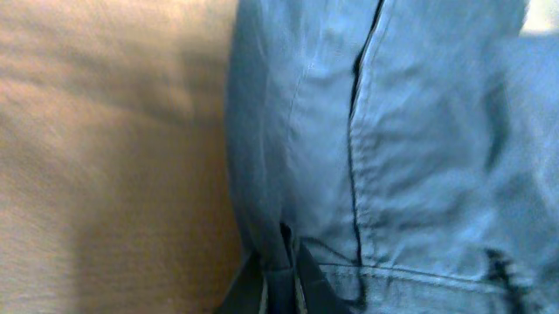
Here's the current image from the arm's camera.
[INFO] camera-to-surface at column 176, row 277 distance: 12 centimeters
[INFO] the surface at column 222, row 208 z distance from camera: 13 centimeters
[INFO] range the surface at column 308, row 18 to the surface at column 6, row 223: 18 centimeters
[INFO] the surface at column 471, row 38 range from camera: 23 centimeters
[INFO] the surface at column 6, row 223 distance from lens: 10 centimeters
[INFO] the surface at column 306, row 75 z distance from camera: 17 centimeters
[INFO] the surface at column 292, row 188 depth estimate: 15 centimeters
